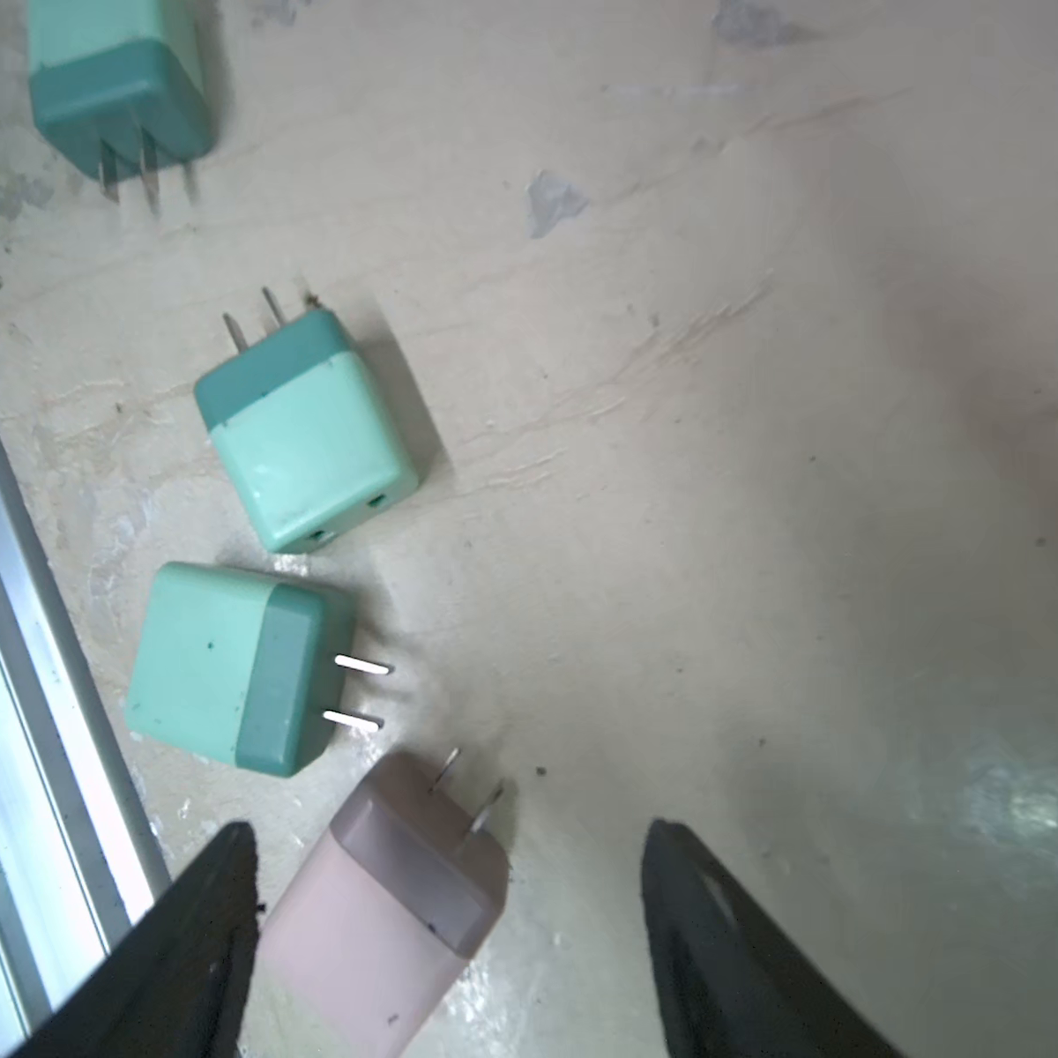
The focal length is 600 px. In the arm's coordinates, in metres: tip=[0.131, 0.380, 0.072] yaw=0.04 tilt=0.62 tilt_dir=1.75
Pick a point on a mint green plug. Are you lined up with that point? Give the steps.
Mint green plug: pixel (236, 685)
Going straight down, the gripper lands at: (479, 768)
Error right in the image ≈ -0.055 m
Error up in the image ≈ 0.021 m
Image right, in the arm's axes = (cos(yaw), sin(yaw)) = (cos(0.04), sin(0.04)) = (0.999, 0.040)
Image up, in the arm's axes = (-sin(yaw), cos(yaw)) = (-0.040, 0.999)
Move = error right × image right + error up × image up = -0.055 × (0.999, 0.040) + 0.021 × (-0.040, 0.999) = (-0.056, 0.019) m
Goal = tip + move = (0.131, 0.380) + (-0.056, 0.019) = (0.075, 0.399) m
Distance to move = √((-0.056)² + 0.019²) = 0.059 m
Lined up (within 0.02 m)? 0.059 ≥ 0.02, so no
